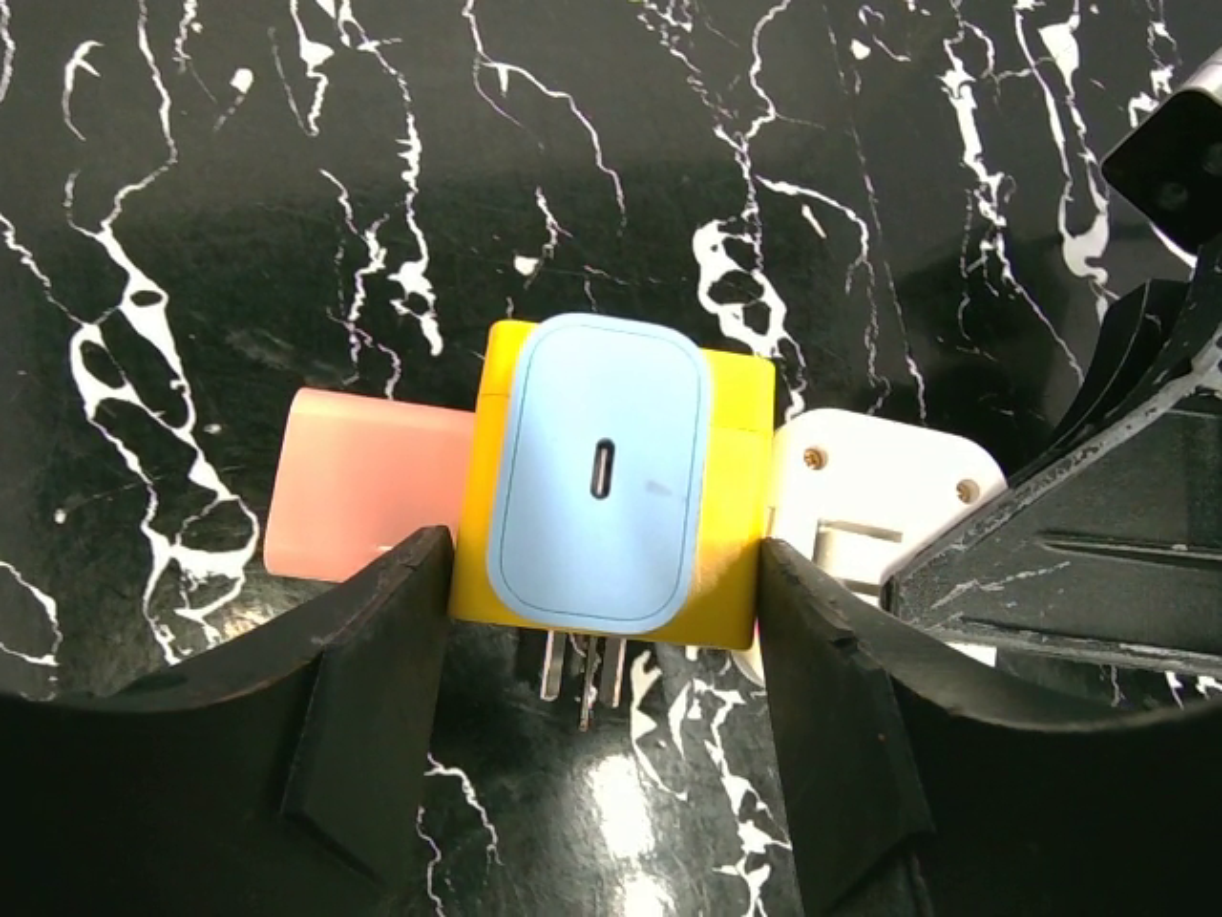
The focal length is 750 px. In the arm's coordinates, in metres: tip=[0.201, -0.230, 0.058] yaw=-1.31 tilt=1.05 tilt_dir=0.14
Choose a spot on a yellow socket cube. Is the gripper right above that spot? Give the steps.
Yellow socket cube: at (736, 526)
Where the gripper would land: (604, 562)
Gap right in the image ≈ 0.024 m
Gap up in the image ≈ 0.007 m
Image right, in the arm's axes = (cos(yaw), sin(yaw)) = (cos(-1.31), sin(-1.31)) = (0.258, -0.966)
Image up, in the arm's axes = (-sin(yaw), cos(yaw)) = (0.966, 0.258)
Move = gap right × image right + gap up × image up = 0.024 × (0.258, -0.966) + 0.007 × (0.966, 0.258) = (0.013, -0.021) m
Goal = tip + move = (0.201, -0.230) + (0.013, -0.021) = (0.214, -0.251) m
Length of the move = √(0.013² + (-0.021)²) = 0.025 m
Lined up (within 0.02 m)? 0.025 ≥ 0.02, so no
